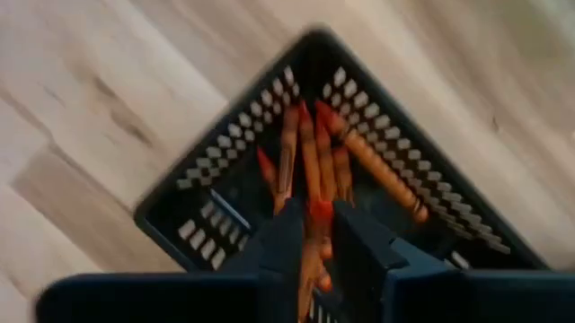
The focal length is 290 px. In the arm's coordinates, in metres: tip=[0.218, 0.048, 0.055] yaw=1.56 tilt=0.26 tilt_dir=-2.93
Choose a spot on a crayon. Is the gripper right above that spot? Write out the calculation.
Crayon: at (364, 152)
Where the gripper would land: (318, 189)
Offset right in the picture: about 0.025 m
Offset up in the picture: about 0.017 m
Picture right, in the arm's axes = (cos(yaw), sin(yaw)) = (cos(1.56), sin(1.56)) = (0.011, 1.000)
Picture up, in the arm's axes = (-sin(yaw), cos(yaw)) = (-1.000, 0.011)
Move = offset right * picture right + offset up * picture up = 0.025 * (0.011, 1.000) + 0.017 * (-1.000, 0.011) = (-0.017, 0.025) m
Goal = tip + move = (0.218, 0.048) + (-0.017, 0.025) = (0.201, 0.073) m
Length of the move = sqrt((-0.017)^2 + 0.025^2) = 0.030 m
Lined up (within 0.02 m)? 0.030 >= 0.02, so no
